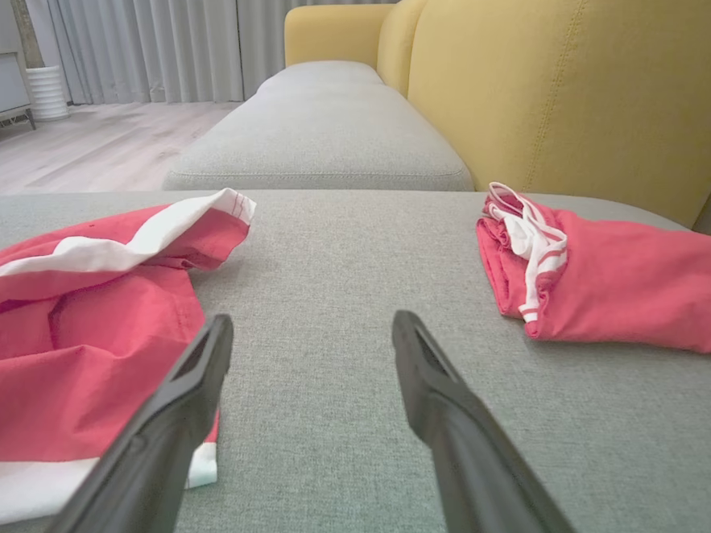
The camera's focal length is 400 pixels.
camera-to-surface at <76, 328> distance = 19 centimetres
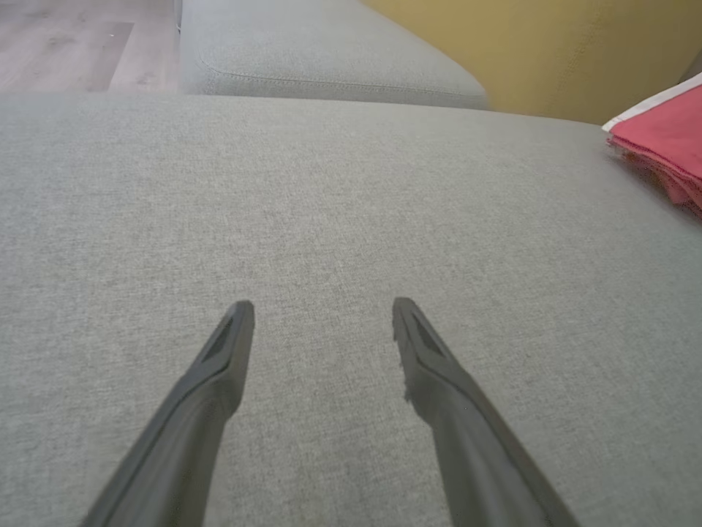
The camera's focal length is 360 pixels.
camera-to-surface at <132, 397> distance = 12 centimetres
